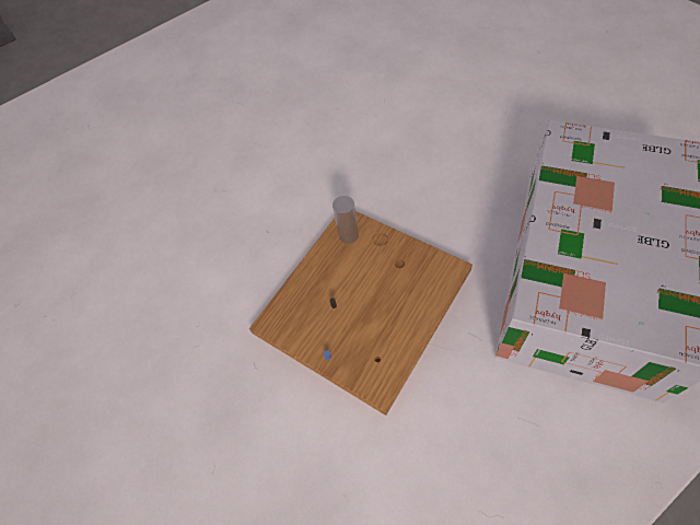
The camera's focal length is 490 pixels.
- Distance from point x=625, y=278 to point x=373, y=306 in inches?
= 7.0
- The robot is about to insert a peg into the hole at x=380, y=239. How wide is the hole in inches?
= 0.5
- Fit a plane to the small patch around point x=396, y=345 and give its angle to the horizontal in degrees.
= 0
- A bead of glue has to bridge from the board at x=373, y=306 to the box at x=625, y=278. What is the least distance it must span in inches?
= 1.3
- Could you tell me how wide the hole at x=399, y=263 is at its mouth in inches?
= 0.3
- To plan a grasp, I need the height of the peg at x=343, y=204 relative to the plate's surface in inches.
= 1.7
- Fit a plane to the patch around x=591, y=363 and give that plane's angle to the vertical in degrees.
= 0
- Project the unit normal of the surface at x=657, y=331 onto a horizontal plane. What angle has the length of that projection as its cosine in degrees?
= 90
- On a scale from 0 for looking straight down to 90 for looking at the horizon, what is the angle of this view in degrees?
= 31
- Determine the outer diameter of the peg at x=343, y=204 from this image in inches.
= 0.7
